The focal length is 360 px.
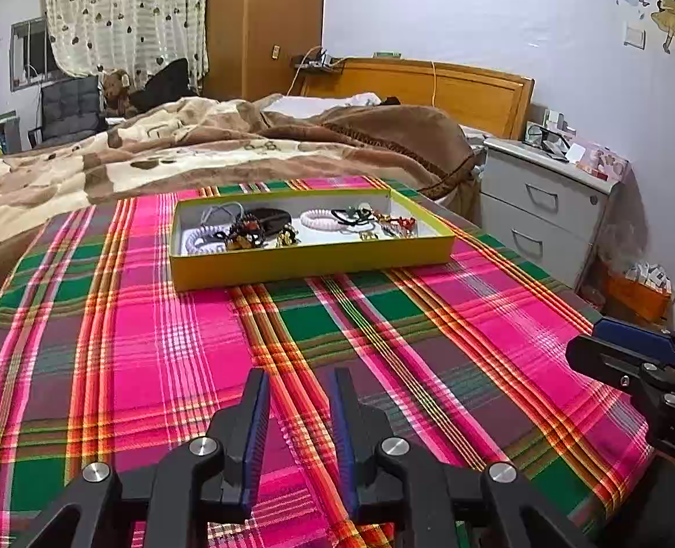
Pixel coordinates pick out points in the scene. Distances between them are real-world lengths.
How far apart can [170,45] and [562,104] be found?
101.40 inches

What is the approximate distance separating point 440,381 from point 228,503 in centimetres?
19.0

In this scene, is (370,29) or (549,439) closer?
(549,439)

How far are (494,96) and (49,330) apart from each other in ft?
4.977

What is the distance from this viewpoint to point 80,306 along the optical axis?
0.800ft

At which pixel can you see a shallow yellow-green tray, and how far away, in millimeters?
(307, 267), 313 millimeters

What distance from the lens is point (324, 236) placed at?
395mm

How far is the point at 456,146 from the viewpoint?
0.964 meters

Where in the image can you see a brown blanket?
(191, 154)

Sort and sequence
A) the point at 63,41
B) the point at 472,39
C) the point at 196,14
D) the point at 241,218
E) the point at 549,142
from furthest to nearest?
1. the point at 196,14
2. the point at 63,41
3. the point at 472,39
4. the point at 549,142
5. the point at 241,218

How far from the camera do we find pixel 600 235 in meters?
0.811

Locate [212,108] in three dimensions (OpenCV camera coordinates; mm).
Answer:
(-528, -730, 1355)

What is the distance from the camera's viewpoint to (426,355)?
246mm

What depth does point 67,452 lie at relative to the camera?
134mm

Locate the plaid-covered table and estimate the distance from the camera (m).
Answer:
(168,345), 0.224 m

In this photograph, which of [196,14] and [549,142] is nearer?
[549,142]

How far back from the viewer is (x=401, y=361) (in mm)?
238

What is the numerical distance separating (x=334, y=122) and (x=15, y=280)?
1.092m

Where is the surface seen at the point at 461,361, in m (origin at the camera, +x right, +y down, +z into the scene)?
(0.091, 0.063, 0.241)

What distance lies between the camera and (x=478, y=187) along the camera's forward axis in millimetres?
1001
